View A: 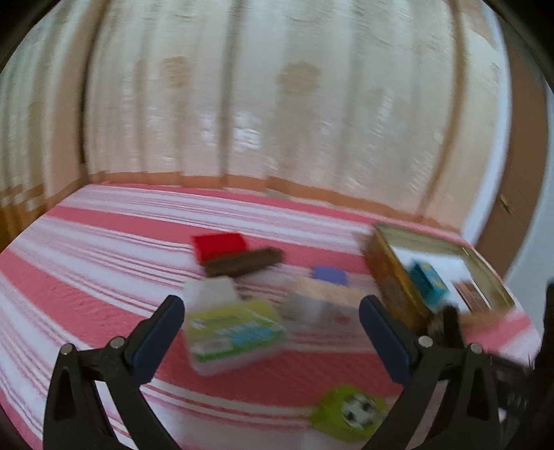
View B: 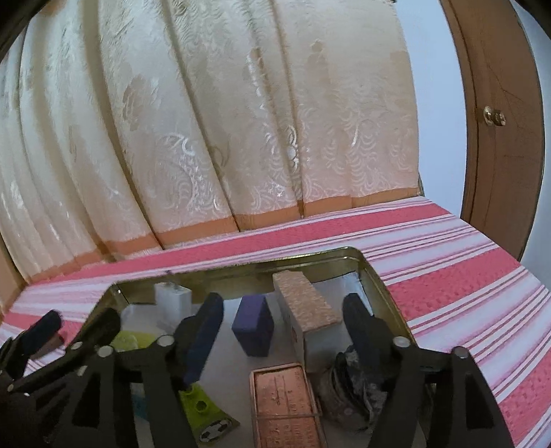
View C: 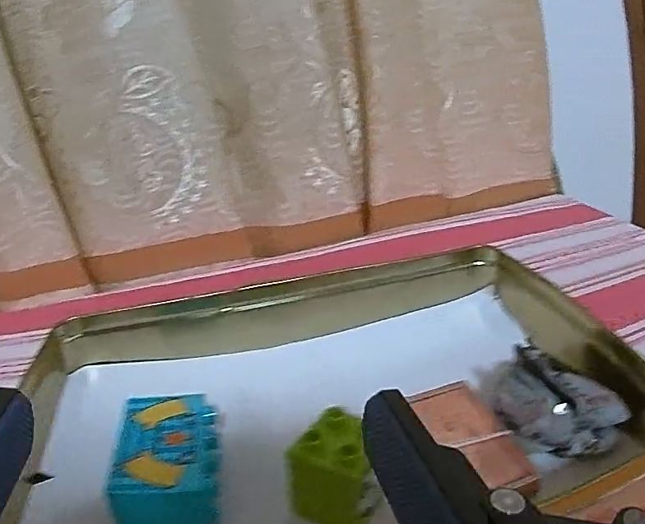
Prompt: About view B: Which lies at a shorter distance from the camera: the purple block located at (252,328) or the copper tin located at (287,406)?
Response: the copper tin

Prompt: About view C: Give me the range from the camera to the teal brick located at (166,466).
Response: 18.2 cm

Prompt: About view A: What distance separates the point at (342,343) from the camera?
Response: 18.3 cm

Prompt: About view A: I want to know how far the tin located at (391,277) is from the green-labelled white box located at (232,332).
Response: 19.3 cm

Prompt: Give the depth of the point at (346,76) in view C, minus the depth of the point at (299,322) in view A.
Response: 24.8 cm

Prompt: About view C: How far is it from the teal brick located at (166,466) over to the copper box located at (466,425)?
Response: 13.1 cm

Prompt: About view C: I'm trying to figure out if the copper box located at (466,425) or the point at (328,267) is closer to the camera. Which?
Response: the copper box located at (466,425)

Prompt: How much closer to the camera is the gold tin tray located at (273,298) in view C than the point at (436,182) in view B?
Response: 14.8 cm

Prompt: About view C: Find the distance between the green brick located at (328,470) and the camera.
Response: 17.5 cm

